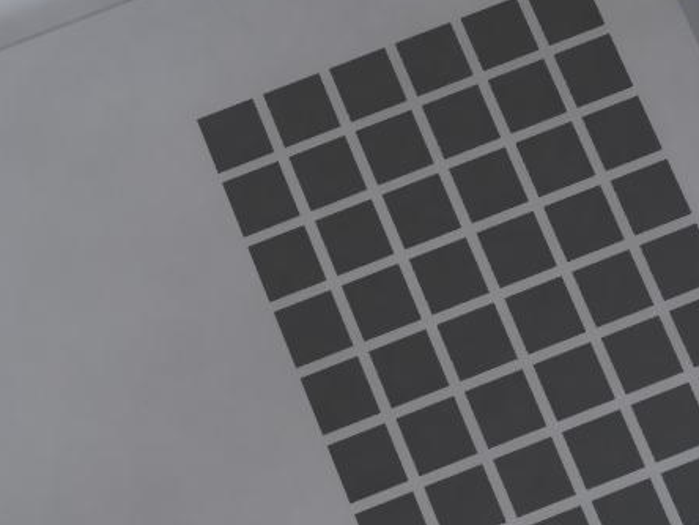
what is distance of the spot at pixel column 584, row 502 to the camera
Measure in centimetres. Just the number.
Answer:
56.5
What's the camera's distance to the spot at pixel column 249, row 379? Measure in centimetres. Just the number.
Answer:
57.5
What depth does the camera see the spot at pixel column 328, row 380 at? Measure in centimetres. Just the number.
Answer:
57.4
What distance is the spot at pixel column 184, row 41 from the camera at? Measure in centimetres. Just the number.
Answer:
60.1
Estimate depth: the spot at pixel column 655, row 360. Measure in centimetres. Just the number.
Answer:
57.3
